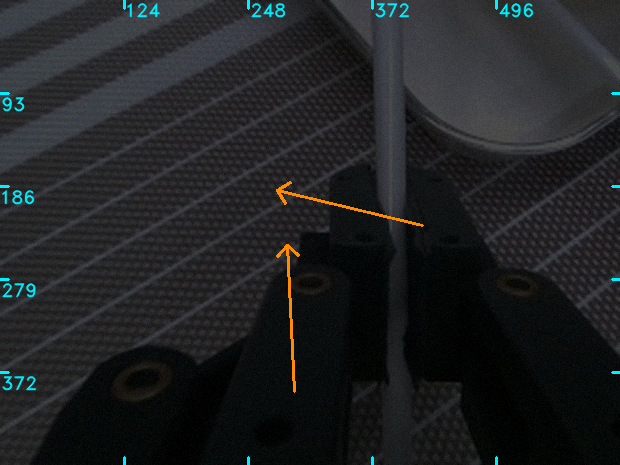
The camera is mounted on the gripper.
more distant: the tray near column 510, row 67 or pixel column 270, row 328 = the tray near column 510, row 67
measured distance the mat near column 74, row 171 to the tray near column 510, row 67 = 125 mm
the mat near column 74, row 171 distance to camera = 140 mm
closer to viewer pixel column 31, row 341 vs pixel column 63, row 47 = pixel column 31, row 341
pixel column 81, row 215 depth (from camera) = 136 mm
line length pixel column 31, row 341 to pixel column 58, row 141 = 55 mm
